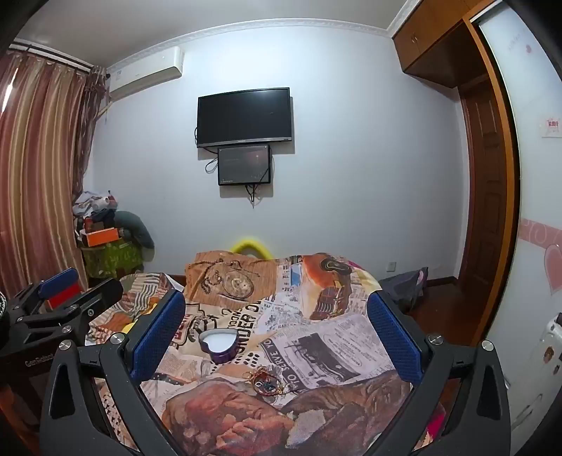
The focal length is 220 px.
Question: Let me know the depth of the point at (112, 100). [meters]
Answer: 1.49

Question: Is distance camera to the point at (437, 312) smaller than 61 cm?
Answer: No

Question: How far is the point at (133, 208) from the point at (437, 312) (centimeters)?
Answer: 280

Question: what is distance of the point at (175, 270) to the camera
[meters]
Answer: 1.79

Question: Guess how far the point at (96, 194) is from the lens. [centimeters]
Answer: 158

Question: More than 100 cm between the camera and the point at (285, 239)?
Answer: Yes

